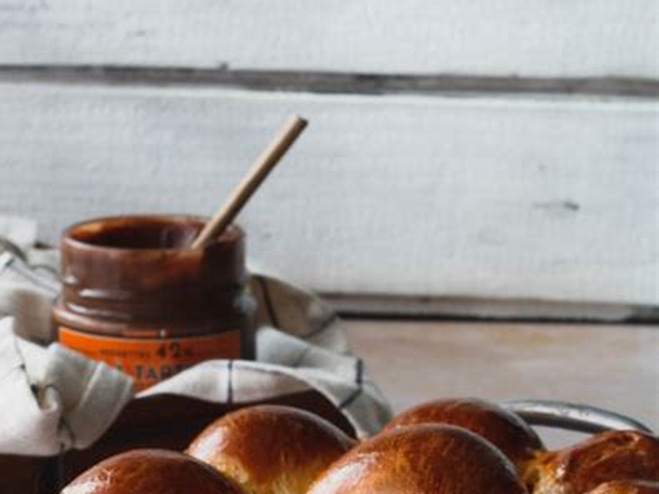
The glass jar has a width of 8.2 cm.
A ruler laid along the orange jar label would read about 7.8 cm.
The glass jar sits 114.8 cm from the camera.
